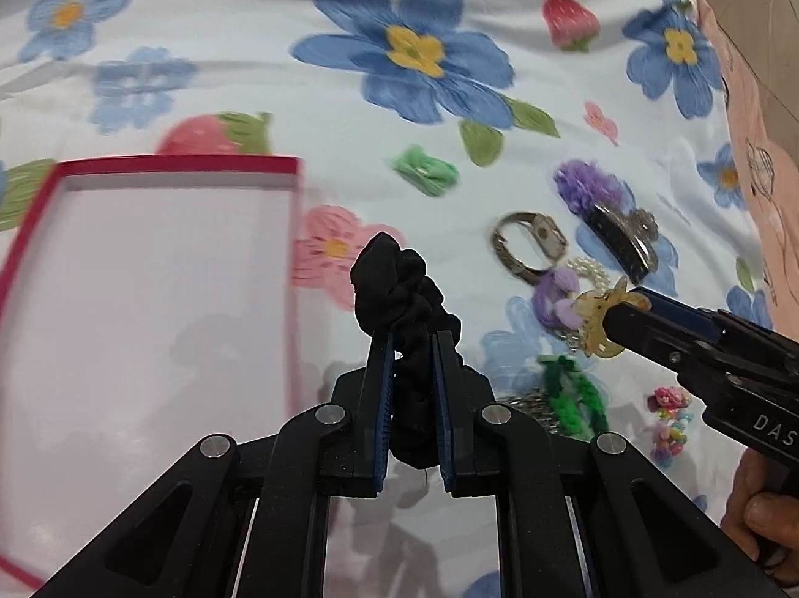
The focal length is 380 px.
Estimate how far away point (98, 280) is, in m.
0.182
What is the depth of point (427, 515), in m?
0.161
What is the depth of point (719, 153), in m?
0.493
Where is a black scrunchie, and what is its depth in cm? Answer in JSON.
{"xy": [398, 301], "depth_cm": 12.4}
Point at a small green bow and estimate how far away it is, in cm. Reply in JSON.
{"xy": [433, 176], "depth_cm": 30.8}
